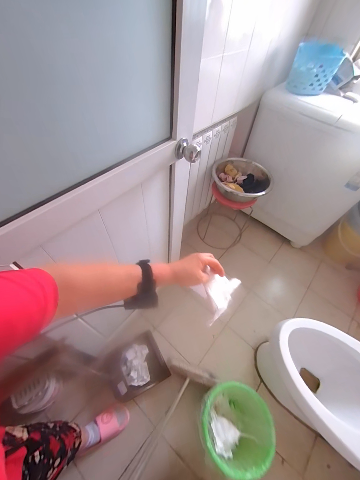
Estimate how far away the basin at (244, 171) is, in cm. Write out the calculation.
Opposite edges: (212, 179), (272, 179)
True size ≈ 37.2 cm
Size in pixels = 272 − 212 = 60 px
Focal length ≈ 200 px
Distance from the camera = focal length × true size / size in pixels = 200 × 37.2 / 60 = 124.0 cm
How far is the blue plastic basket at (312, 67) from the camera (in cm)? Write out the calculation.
Opposite edges: (322, 41), (303, 95)
True size ≈ 31.8 cm
Size in pixels = √((322 − 303)² + (95 − 41)²) = 57 px
Distance from the camera = focal length × true size / size in pixels = 200 × 31.8 / 57 = 111.6 cm
